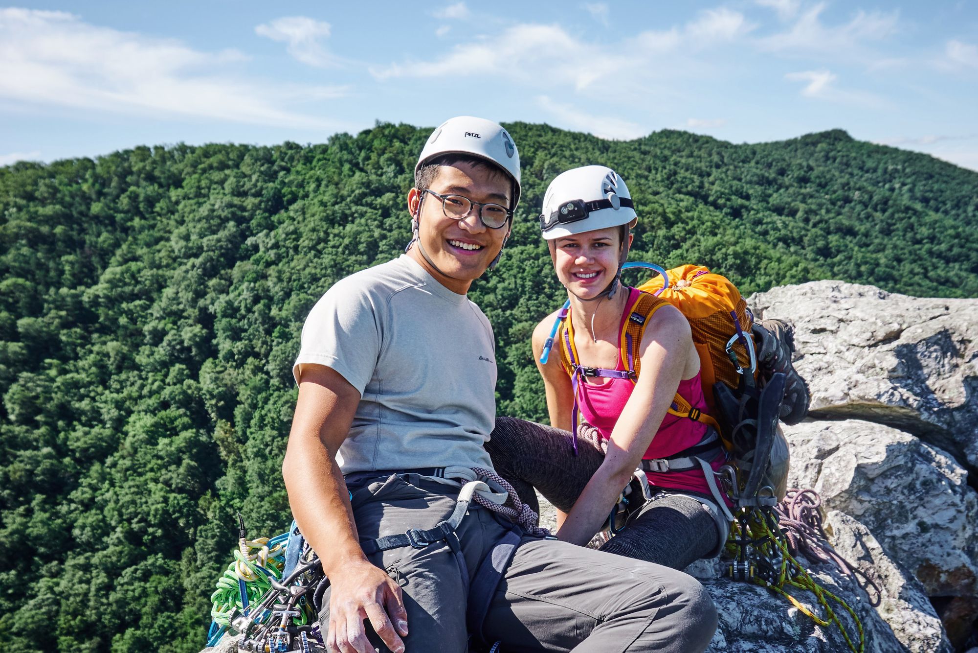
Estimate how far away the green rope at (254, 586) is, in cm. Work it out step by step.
Opposite edges: (288, 534), (217, 625)
Actual size ≈ 38.0 cm
Apparent size = sqrt((288 - 217)^2 + (625 - 534)^2) = 115 px
Focal length ≈ 660 px
Depth = focal length * actual size / apparent size = 660 * 38.0 / 115 = 218.1 cm
